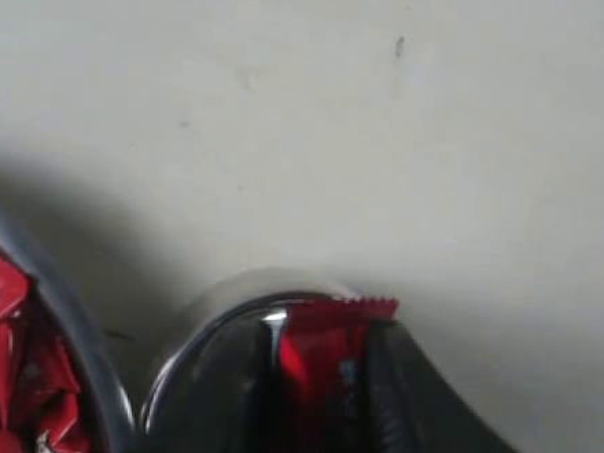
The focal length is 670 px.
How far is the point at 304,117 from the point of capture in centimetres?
24.0

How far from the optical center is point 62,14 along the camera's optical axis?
230mm

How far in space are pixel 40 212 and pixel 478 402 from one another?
165mm

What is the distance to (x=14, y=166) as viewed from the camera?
227 millimetres

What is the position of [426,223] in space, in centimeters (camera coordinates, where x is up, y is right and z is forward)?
(0.1, 4.5, 24.4)

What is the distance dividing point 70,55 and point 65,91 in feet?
0.04

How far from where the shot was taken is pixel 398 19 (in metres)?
0.25

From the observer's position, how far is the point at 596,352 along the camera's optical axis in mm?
251

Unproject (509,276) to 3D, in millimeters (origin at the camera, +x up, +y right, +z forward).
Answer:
(-18, 76, 247)

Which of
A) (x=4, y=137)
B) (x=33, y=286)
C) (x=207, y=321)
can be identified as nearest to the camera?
(x=207, y=321)

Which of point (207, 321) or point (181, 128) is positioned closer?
point (207, 321)

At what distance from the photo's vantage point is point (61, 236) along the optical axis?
0.748ft

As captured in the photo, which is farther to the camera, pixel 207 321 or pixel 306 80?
pixel 306 80

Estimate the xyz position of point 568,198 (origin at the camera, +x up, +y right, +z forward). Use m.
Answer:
(0.011, 0.100, 0.251)

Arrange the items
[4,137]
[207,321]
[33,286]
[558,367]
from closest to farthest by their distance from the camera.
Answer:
[207,321]
[33,286]
[4,137]
[558,367]

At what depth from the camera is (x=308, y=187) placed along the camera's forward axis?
239 millimetres

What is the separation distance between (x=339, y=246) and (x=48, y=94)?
0.366 feet

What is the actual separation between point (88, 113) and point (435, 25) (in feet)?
0.42

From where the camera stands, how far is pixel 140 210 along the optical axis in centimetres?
23.1

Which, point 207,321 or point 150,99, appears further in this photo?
point 150,99

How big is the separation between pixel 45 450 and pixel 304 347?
134 millimetres

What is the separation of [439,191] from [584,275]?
0.06 metres

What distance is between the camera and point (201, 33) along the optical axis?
236mm
